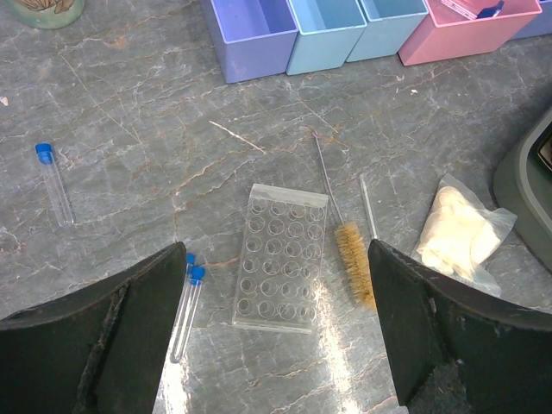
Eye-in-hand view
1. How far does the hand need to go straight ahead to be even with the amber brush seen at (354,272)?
Something like 9 centimetres.
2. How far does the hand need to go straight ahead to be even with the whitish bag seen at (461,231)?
Something like 13 centimetres.
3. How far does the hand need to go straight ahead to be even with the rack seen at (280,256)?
Something like 10 centimetres.
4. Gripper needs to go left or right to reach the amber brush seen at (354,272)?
Right!
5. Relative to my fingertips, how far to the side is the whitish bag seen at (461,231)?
I'd say 20 centimetres right.
